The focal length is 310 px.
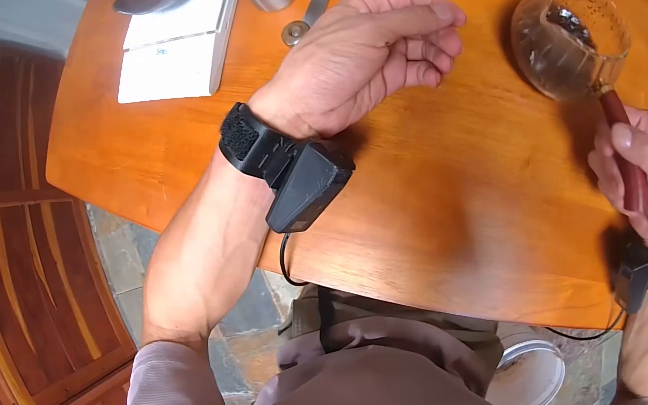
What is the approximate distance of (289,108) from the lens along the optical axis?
0.18 meters

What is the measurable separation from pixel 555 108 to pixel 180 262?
0.33 meters

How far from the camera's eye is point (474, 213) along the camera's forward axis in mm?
220

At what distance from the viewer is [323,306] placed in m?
0.45

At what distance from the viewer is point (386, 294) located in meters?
0.24

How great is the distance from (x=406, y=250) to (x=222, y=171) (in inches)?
5.91

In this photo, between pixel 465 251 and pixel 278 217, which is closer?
pixel 278 217

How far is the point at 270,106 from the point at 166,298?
16.8 centimetres

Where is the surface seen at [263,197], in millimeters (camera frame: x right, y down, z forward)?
(-43, -3, 216)

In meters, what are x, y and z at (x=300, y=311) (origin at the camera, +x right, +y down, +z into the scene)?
(-0.038, 0.170, 0.460)

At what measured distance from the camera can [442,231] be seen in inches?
8.96

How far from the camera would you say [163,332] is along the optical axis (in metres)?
0.22

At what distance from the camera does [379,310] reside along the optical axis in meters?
0.40

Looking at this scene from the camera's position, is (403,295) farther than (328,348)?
No

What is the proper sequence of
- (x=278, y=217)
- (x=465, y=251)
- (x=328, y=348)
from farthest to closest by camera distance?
(x=328, y=348) → (x=465, y=251) → (x=278, y=217)

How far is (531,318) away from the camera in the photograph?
213 millimetres

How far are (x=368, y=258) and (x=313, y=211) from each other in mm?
72

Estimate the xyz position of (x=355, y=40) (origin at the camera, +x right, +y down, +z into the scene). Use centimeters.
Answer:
(1.7, -9.1, 15.5)

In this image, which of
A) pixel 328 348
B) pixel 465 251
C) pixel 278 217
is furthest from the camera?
pixel 328 348

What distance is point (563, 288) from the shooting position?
202 millimetres

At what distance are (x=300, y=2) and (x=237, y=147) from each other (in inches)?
6.26

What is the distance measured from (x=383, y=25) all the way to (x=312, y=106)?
2.58 inches
